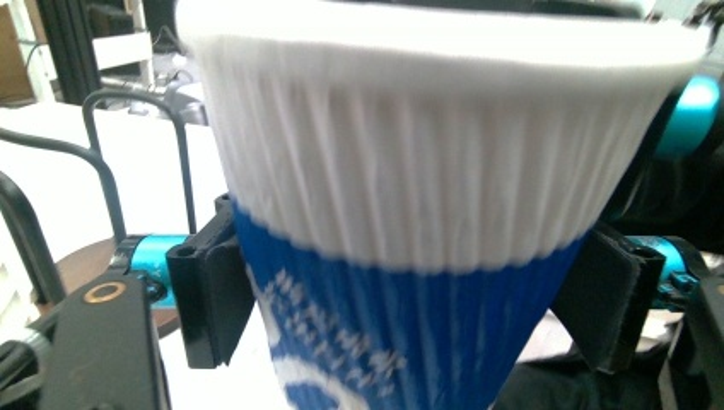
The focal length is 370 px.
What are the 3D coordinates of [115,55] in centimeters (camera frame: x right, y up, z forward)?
(-141.9, 85.8, 211.1)

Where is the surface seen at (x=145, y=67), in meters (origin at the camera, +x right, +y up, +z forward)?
(-1.434, 0.911, 2.439)

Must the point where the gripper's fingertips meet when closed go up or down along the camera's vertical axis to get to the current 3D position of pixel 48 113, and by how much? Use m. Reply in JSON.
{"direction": "up", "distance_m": 0.133}

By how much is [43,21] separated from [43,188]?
1.03 metres

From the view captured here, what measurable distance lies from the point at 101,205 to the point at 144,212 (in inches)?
1.62

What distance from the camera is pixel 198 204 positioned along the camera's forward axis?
14.47 inches

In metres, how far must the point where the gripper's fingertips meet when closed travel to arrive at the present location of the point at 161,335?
0.20

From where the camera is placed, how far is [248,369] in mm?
225

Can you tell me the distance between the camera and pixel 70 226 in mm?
312

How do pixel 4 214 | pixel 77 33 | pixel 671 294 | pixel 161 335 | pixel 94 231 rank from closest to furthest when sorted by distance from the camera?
pixel 671 294 → pixel 4 214 → pixel 161 335 → pixel 94 231 → pixel 77 33

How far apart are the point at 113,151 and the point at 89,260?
0.22 metres

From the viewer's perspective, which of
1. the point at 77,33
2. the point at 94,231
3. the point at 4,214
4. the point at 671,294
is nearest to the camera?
the point at 671,294

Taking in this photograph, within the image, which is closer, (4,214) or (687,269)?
(687,269)

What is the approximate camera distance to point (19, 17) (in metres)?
1.62

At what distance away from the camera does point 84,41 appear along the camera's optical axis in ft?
3.55

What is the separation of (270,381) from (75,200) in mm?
269

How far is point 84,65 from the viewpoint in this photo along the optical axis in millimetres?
1101

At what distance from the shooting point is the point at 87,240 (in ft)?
0.99

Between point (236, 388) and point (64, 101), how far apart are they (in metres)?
1.34

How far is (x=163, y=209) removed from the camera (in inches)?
13.82

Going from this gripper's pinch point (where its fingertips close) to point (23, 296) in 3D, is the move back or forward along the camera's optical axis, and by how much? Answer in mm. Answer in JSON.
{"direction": "forward", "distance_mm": 38}

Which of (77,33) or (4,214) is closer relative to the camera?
(4,214)

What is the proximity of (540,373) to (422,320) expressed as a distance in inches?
15.75

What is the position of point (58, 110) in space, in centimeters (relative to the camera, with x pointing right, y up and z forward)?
(-43.2, 13.5, 52.3)

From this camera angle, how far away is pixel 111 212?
0.18 m

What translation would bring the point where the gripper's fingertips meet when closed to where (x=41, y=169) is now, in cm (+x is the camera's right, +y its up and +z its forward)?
(-34.2, 4.4, 26.7)

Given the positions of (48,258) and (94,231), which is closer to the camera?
(48,258)
